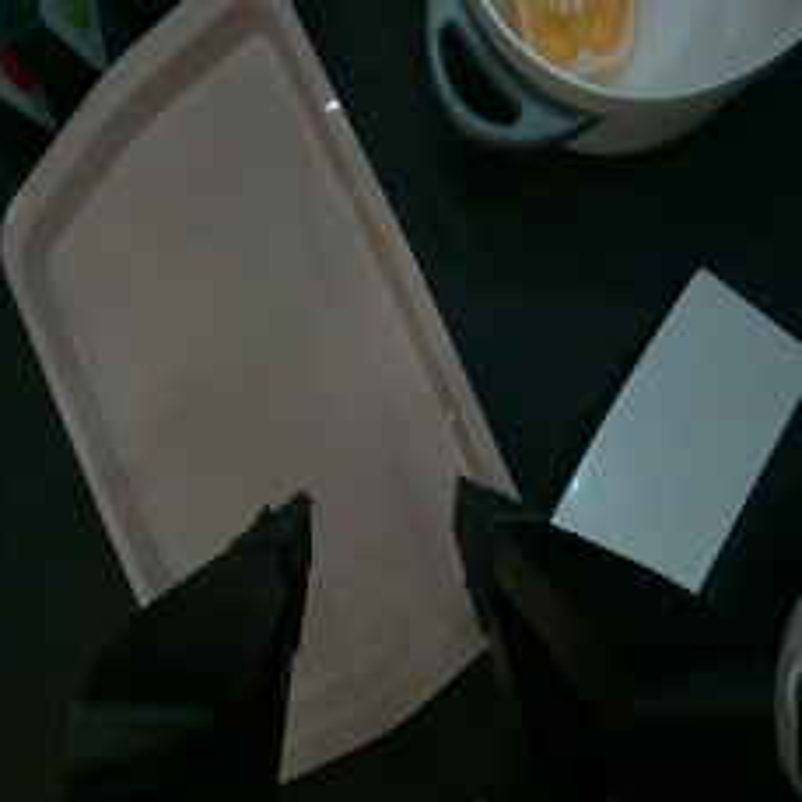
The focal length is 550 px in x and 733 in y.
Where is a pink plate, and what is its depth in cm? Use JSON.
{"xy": [208, 351], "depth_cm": 24.4}
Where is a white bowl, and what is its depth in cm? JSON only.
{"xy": [695, 61], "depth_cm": 19.6}
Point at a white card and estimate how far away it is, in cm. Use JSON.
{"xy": [695, 422], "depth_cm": 19.9}
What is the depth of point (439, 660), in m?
0.220
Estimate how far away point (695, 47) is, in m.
0.196
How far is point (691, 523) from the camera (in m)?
0.198
